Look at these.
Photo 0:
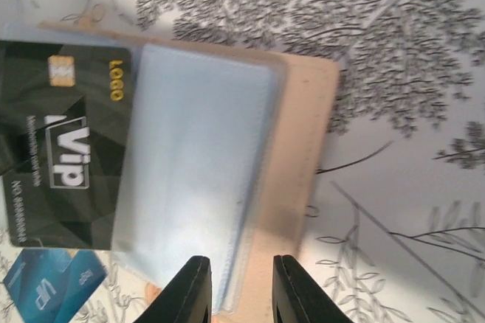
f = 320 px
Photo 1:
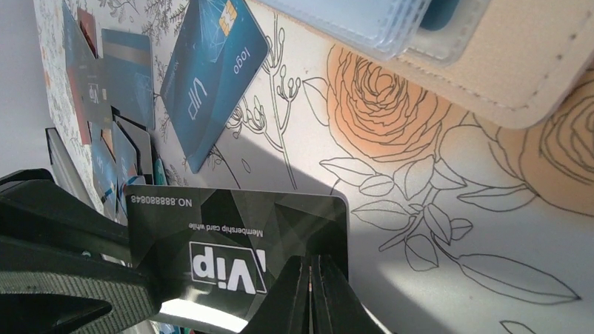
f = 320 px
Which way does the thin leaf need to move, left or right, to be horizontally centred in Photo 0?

Left

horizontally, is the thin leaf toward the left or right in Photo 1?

Right

